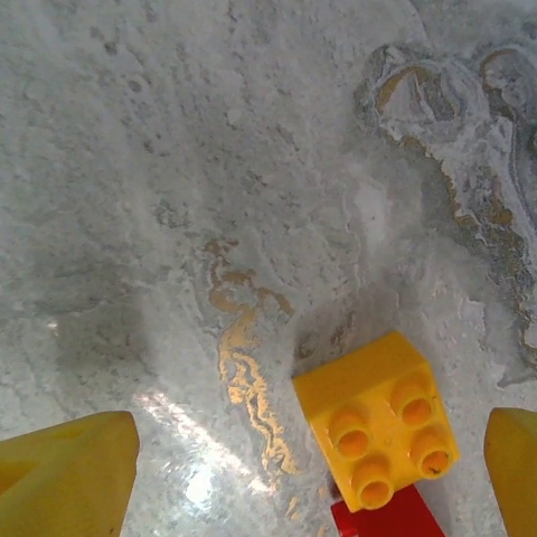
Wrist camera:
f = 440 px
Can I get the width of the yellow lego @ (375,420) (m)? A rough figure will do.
Somewhere near 0.03 m.
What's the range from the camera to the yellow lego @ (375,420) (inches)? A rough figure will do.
Its depth is about 4 in.
